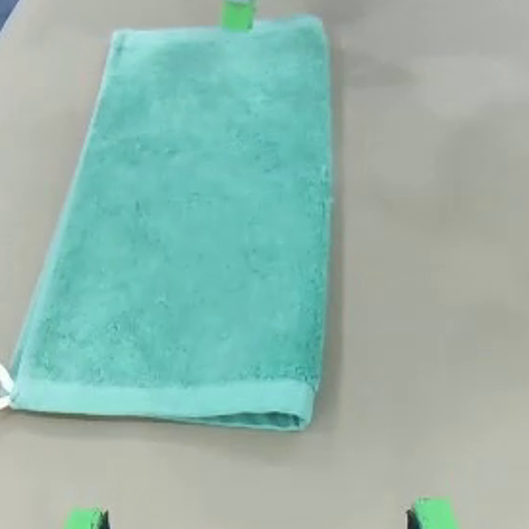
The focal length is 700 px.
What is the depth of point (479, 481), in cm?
34.8
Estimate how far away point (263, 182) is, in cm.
45.2
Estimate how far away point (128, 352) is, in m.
0.390
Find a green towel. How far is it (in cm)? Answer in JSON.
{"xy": [176, 309], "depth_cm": 40.2}
